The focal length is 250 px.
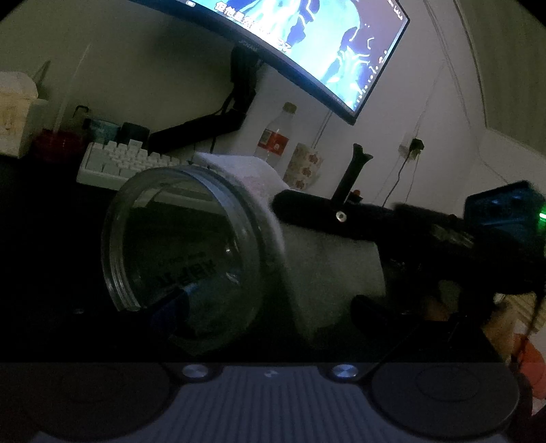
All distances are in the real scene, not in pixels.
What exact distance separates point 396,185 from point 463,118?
86.4cm

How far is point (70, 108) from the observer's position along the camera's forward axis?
0.373m

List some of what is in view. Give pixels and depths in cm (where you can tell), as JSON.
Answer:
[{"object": "jar", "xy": [184, 252]}, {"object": "white keyboard", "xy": [119, 164], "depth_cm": 28.3}, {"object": "tissue box", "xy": [15, 112]}, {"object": "patterned cup", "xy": [305, 165], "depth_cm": 63.0}, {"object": "bottle", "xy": [276, 136], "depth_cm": 53.9}]

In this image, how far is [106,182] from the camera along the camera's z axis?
25.5 centimetres

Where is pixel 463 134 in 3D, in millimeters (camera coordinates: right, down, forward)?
(1349, -690, 1282)

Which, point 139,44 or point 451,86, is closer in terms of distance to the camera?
point 139,44

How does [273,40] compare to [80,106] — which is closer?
[273,40]

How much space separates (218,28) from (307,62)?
0.560ft

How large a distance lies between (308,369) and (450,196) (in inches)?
82.62

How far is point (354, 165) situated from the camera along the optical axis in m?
0.743

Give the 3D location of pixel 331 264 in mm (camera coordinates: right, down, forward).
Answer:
(33, 17, 133)

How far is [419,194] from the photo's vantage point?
1.286 metres

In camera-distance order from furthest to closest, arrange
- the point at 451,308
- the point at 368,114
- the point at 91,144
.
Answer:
the point at 368,114, the point at 91,144, the point at 451,308

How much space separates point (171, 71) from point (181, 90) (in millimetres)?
55

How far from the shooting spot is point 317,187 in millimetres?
889

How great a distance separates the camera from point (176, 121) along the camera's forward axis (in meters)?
0.532

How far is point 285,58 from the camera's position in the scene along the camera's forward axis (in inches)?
13.52

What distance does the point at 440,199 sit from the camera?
1.494 meters
